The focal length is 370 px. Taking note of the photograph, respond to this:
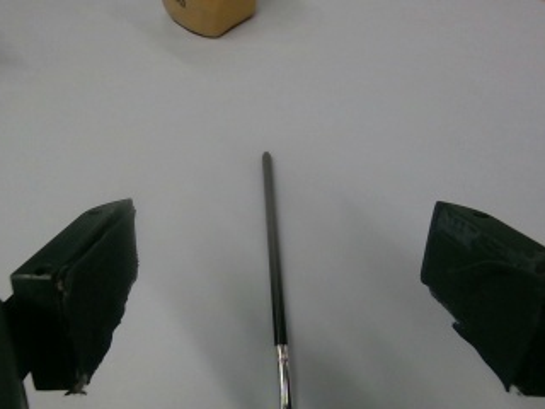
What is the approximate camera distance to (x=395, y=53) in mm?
279

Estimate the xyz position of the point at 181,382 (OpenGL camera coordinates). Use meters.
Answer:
(-0.042, -0.081, -0.164)

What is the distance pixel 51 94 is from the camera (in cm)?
27.5

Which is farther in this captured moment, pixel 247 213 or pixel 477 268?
pixel 247 213

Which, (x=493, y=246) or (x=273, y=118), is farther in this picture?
(x=273, y=118)

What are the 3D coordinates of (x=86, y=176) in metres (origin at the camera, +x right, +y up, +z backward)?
(-0.121, 0.018, -0.230)

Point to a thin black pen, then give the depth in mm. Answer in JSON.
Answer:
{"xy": [275, 263], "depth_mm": 193}

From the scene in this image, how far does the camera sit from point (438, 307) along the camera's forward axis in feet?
0.586

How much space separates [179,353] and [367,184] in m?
0.136

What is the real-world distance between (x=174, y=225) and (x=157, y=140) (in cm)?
6.9

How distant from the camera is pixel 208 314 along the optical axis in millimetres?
180

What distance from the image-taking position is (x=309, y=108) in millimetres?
253

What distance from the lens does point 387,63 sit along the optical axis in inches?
10.78

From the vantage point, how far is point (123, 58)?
0.295 metres

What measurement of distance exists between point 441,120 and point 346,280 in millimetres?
127

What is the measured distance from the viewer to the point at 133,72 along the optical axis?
0.284 meters

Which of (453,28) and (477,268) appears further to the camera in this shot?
(453,28)

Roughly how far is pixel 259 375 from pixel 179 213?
0.098 m
